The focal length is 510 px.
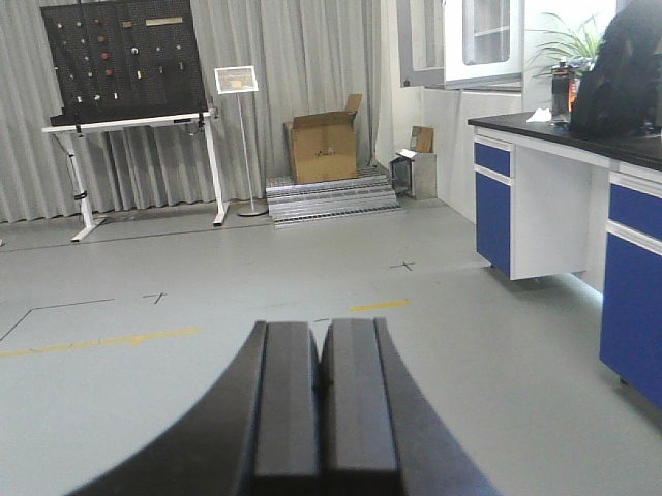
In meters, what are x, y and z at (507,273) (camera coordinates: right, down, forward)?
(0.843, 0.214, 2.303)

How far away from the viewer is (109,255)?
339.5 centimetres

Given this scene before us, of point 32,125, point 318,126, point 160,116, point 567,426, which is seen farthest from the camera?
point 32,125

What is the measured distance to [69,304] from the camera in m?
2.655

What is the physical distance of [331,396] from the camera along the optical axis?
0.088 metres

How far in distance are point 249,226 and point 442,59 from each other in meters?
1.756

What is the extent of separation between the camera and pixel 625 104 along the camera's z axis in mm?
1515

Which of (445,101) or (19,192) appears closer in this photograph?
(445,101)

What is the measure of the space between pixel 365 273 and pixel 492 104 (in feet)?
3.918

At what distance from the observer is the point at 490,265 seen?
2.656m

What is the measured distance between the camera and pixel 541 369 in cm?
174.1

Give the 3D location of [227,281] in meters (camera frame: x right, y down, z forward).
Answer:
(-0.498, 0.302, 2.752)

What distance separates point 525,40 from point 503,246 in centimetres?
97.7

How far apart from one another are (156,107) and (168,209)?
1132 mm

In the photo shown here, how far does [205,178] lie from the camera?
446.1 centimetres

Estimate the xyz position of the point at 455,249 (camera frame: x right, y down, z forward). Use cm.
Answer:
(77.8, 13.7, 292.5)

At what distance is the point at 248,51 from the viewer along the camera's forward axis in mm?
4256

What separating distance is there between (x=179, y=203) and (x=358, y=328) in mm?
4578

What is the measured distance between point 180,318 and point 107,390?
21.74 inches

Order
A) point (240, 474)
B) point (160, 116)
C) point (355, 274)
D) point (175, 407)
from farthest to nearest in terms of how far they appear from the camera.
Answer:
point (160, 116), point (355, 274), point (175, 407), point (240, 474)

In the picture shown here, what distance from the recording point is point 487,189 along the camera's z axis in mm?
2399

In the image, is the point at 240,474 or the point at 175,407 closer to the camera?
the point at 240,474

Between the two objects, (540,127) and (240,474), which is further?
(540,127)
